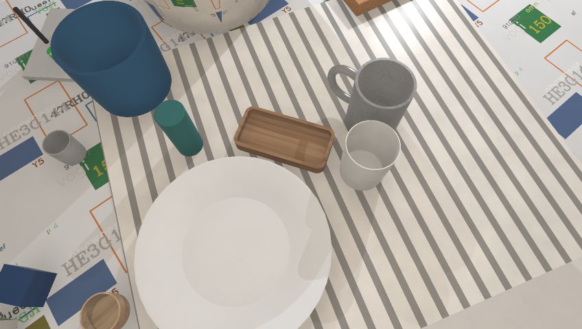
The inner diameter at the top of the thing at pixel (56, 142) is 3.0 cm.
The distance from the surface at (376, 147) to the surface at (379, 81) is 8.0 cm.
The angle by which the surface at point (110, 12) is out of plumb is 0°.
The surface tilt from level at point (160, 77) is 88°.
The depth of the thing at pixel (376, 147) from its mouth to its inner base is 7.0 cm.
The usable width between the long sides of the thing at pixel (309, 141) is 4.9 cm.
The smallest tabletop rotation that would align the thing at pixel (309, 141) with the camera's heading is 69°.
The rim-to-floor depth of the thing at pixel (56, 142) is 2.9 cm.
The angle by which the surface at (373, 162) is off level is 0°.
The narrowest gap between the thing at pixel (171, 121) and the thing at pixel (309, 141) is 4.1 cm.
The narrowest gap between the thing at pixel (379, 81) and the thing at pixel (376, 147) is 0.8 cm.
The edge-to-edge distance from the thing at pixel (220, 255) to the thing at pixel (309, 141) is 1.2 cm.
